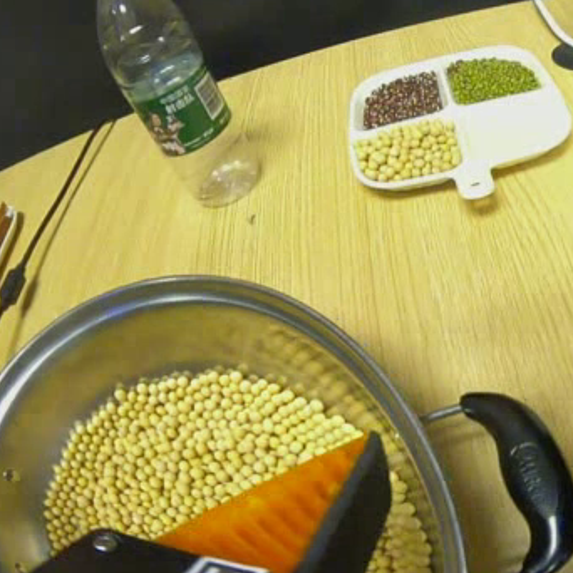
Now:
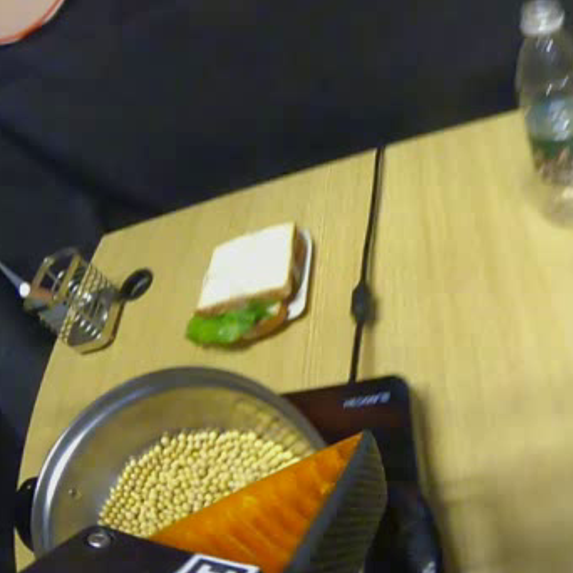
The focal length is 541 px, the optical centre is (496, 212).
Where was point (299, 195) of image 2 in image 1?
[36, 172]
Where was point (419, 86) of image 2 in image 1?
hidden
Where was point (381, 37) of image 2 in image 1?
hidden
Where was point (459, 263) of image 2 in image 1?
[104, 248]
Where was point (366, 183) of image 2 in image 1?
[83, 159]
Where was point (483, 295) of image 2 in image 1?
[105, 285]
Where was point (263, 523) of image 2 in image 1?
on the gripper
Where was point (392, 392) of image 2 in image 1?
out of view
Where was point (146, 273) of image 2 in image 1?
out of view
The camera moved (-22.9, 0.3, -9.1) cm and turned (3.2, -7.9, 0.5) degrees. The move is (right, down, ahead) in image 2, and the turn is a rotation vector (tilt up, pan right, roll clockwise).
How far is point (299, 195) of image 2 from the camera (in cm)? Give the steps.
Match in image 1: (36, 172)
Lens distortion: too large to triangulate
Estimated depth: about 61.7 cm
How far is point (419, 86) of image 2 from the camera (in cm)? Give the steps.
Match in image 1: hidden, so can't triangulate
Estimated depth: about 65.2 cm
